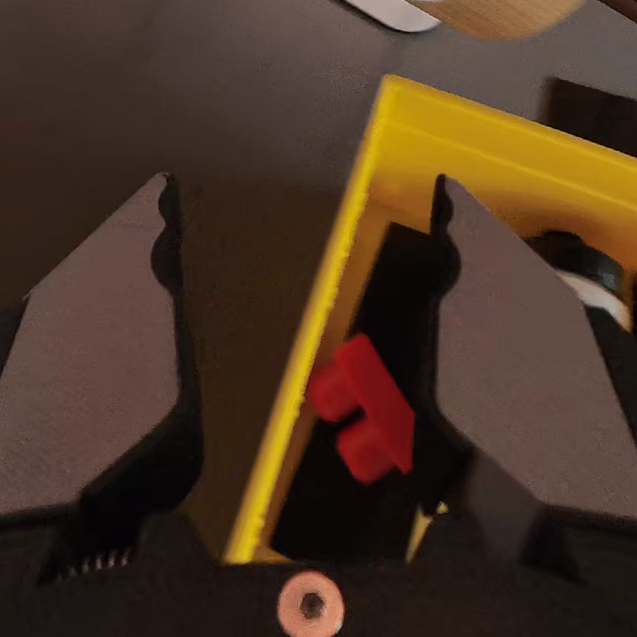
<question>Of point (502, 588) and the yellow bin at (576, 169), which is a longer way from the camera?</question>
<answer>yellow bin at (576, 169)</answer>
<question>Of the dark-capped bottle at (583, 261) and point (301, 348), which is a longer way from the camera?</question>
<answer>dark-capped bottle at (583, 261)</answer>
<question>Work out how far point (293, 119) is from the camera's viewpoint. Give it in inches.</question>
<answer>12.9</answer>
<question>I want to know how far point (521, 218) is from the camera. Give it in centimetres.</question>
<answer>29.6</answer>
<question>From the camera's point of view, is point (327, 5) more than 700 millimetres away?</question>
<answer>no</answer>
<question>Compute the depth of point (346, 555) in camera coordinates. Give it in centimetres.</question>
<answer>29.3</answer>
